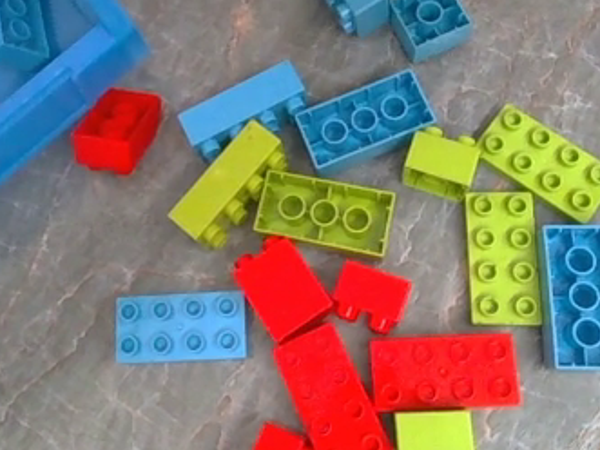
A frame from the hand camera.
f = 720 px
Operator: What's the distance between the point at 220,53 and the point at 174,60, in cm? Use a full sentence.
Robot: distance from the point at 220,53 to the point at 174,60 is roughly 2.6 centimeters
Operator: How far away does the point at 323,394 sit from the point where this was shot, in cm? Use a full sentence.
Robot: In this image, the depth of the point at 323,394 is roughly 33.3 centimeters.
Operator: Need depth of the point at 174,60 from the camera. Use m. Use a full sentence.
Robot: The point at 174,60 lies at roughly 0.397 meters from the camera.
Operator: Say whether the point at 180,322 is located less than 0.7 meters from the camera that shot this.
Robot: Yes.
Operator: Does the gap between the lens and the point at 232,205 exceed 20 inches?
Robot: No.
